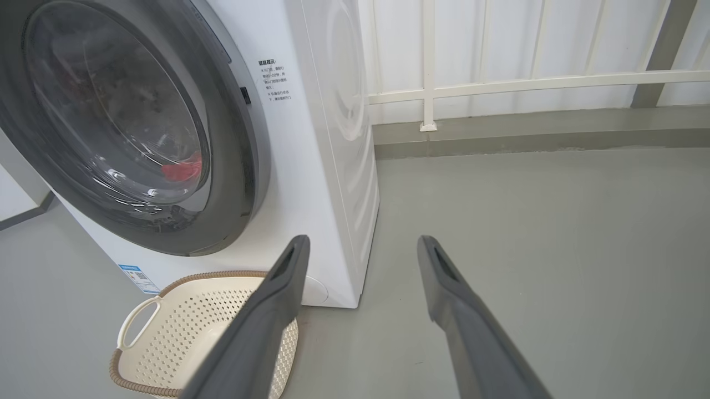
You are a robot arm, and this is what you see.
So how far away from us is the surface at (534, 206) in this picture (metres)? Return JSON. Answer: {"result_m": 0.707}
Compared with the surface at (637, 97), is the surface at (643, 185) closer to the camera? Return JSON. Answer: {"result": true}
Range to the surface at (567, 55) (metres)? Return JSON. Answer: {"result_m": 0.864}
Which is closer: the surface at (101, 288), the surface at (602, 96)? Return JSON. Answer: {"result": "surface at (101, 288)"}
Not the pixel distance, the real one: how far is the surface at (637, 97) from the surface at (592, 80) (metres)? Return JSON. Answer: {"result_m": 0.184}
